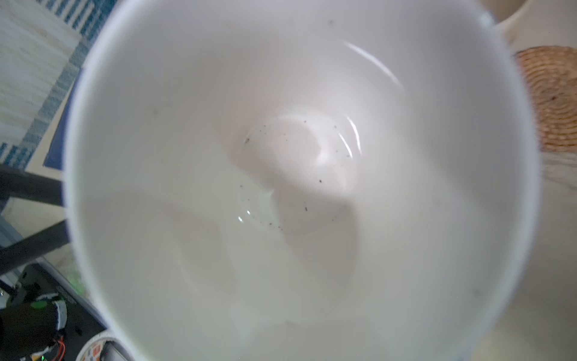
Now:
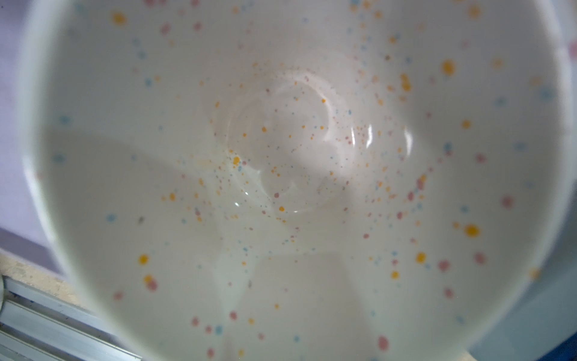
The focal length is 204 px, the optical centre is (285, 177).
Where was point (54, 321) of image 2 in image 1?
out of view
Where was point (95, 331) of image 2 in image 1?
out of view
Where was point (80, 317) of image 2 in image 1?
out of view
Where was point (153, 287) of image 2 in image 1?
out of view
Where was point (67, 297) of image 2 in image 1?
out of view
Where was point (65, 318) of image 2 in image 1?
out of view
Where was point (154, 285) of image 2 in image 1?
out of view
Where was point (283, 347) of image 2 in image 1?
out of view
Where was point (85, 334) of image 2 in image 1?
out of view
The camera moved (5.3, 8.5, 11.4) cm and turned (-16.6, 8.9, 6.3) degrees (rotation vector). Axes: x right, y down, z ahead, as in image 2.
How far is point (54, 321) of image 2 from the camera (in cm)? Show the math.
Same point in image 1: out of view, so can't triangulate
Depth by eye ≈ 16.4 cm
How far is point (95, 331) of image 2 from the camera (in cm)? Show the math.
Same point in image 1: out of view, so can't triangulate
Depth by eye ≈ 16.2 cm
